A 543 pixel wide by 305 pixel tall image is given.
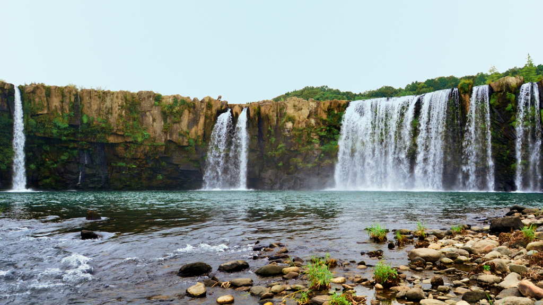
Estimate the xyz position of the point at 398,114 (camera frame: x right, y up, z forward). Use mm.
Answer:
(15894, 4811, 40375)

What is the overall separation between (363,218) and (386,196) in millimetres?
15053

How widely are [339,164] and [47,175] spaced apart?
37.6m

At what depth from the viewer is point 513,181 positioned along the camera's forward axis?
33938 mm

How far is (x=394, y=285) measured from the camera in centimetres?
536

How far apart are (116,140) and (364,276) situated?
43506 mm

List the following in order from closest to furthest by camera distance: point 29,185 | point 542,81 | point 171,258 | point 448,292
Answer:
point 448,292 < point 171,258 < point 542,81 < point 29,185

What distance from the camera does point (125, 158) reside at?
43.7 m

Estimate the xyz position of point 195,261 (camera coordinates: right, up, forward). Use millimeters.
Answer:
(-1764, -2544, 7531)

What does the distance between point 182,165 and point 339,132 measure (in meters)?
21.8

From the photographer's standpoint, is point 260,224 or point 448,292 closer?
point 448,292

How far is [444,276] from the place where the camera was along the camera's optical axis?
5879 mm

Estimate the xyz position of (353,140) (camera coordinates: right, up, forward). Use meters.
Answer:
(11.00, 1.59, 43.03)

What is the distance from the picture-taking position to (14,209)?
1839 centimetres

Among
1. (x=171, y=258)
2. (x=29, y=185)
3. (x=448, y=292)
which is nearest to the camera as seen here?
(x=448, y=292)

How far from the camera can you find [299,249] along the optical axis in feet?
27.7

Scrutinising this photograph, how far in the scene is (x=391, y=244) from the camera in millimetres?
8289

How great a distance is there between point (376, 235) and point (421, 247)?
1.23m

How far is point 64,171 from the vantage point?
137ft

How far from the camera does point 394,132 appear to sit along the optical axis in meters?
40.3

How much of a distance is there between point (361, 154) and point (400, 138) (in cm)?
517

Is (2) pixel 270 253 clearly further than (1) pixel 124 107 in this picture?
No
